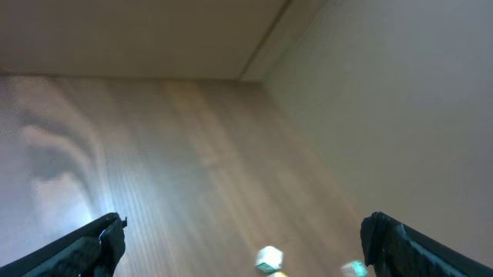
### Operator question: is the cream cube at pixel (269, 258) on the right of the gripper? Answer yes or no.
Yes.

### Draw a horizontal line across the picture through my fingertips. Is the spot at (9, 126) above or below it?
Above.

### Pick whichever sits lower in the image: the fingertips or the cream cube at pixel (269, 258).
The cream cube at pixel (269, 258).

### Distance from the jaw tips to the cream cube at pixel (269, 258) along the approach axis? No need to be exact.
22 centimetres.

